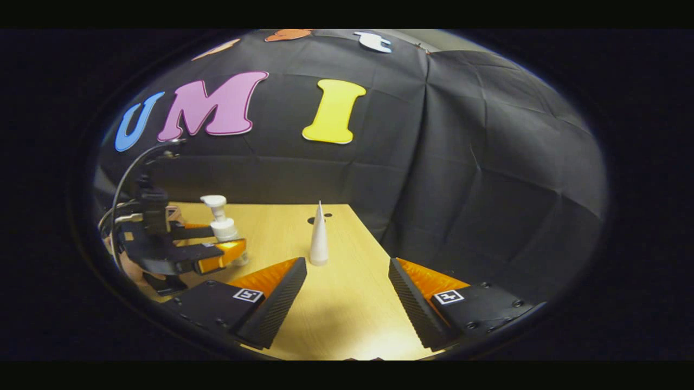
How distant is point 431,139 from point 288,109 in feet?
1.90

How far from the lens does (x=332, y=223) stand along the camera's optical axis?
538 mm

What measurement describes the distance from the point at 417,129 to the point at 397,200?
1.266ft

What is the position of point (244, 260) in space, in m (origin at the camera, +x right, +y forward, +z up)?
(-0.218, 0.294, -0.145)

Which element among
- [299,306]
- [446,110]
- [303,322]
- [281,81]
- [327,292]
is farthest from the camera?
[446,110]

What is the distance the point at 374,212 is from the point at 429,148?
1.336ft

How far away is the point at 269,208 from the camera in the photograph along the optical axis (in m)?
0.57

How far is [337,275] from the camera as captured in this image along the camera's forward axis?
32.6 centimetres

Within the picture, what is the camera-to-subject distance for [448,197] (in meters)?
0.62

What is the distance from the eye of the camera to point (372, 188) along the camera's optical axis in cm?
70.1

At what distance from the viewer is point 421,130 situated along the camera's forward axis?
0.66 meters

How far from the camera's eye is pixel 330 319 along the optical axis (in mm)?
218

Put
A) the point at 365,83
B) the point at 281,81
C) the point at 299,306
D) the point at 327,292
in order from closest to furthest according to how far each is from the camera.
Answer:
1. the point at 299,306
2. the point at 327,292
3. the point at 281,81
4. the point at 365,83

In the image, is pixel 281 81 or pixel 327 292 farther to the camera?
pixel 281 81

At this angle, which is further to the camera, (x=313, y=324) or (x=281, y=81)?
(x=281, y=81)

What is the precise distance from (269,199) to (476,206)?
0.79m

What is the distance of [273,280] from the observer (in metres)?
0.10

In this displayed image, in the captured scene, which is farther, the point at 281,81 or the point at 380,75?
the point at 380,75

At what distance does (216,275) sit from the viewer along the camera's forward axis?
240 mm

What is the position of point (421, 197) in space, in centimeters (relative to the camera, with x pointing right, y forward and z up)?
(32.5, 70.9, 0.8)

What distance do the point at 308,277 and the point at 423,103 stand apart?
2.792 feet

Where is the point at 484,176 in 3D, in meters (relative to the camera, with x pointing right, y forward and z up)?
(0.528, 0.502, 0.100)

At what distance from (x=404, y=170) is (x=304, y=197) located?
0.44 metres
